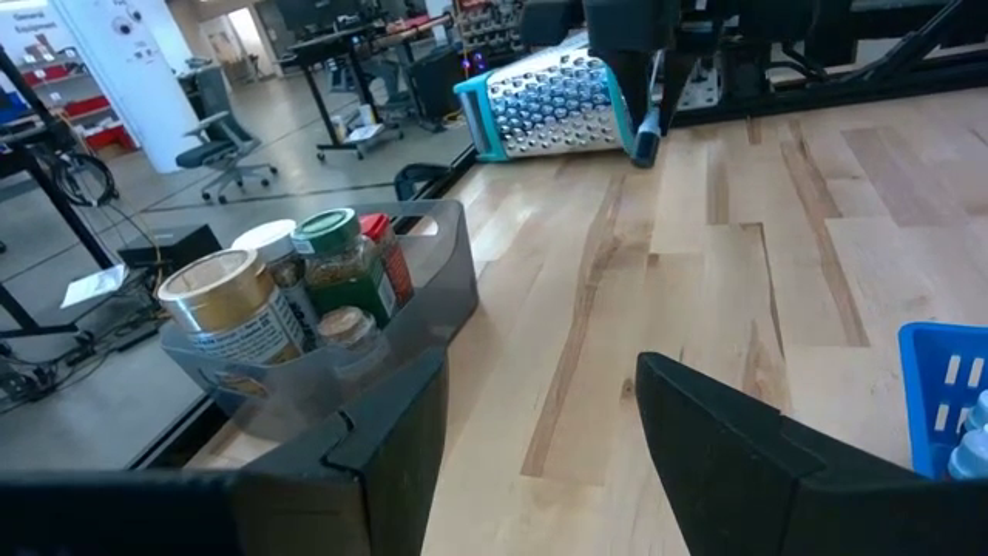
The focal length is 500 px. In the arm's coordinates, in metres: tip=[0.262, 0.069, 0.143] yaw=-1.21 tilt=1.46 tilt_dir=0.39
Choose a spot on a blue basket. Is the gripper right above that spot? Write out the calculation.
Blue basket: pixel (945, 348)
Spot straight below the gripper: below the picture
Offset right in the picture ≈ 0.158 m
Offset up in the picture ≈ 0.082 m
Picture right, in the arm's axes = (cos(yaw), sin(yaw)) = (cos(-1.21), sin(-1.21)) = (0.353, -0.936)
Picture up, in the arm's axes = (-sin(yaw), cos(yaw)) = (0.936, 0.353)
Move = offset right × picture right + offset up × picture up = 0.158 × (0.353, -0.936) + 0.082 × (0.936, 0.353) = (0.133, -0.119) m
New position = tip + move = (0.262, 0.069) + (0.133, -0.119) = (0.395, -0.050) m
Distance to move = √(0.133² + (-0.119)²) = 0.178 m
Lined up (within 0.02 m)? 0.178 ≥ 0.02, so no
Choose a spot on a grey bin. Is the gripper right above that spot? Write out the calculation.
Grey bin: pixel (283, 396)
Spot straight below the gripper: below the picture
Offset right in the picture ≈ -0.155 m
Offset up in the picture ≈ 0.132 m
Picture right, in the arm's axes = (cos(yaw), sin(yaw)) = (cos(-1.21), sin(-1.21)) = (0.353, -0.936)
Picture up, in the arm's axes = (-sin(yaw), cos(yaw)) = (0.936, 0.353)
Move = offset right × picture right + offset up × picture up = -0.155 × (0.353, -0.936) + 0.132 × (0.936, 0.353) = (0.069, 0.192) m
New position = tip + move = (0.262, 0.069) + (0.069, 0.192) = (0.331, 0.261) m
Distance to move = √(0.069² + 0.192²) = 0.204 m
Lined up (within 0.02 m)? 0.204 ≥ 0.02, so no
